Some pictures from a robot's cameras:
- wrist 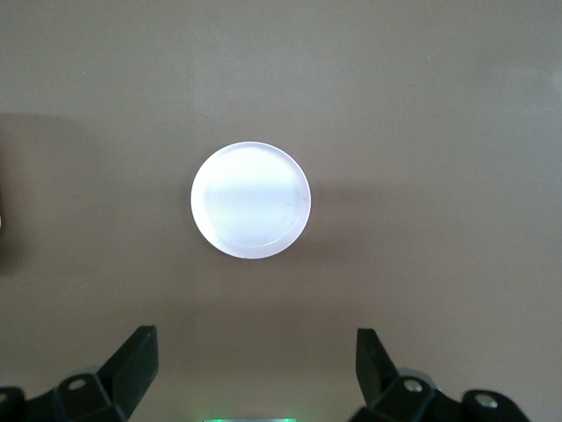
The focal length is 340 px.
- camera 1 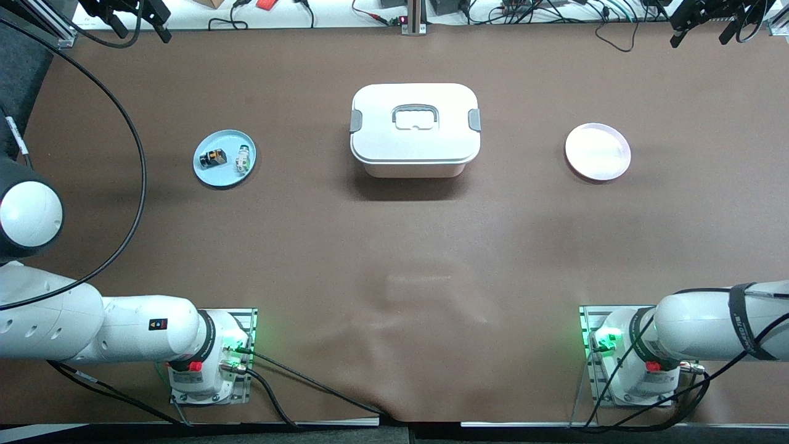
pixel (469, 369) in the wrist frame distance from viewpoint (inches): 25.0
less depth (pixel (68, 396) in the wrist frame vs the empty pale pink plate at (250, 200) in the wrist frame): pixel (68, 396) in the wrist frame
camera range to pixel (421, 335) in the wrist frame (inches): 24.2
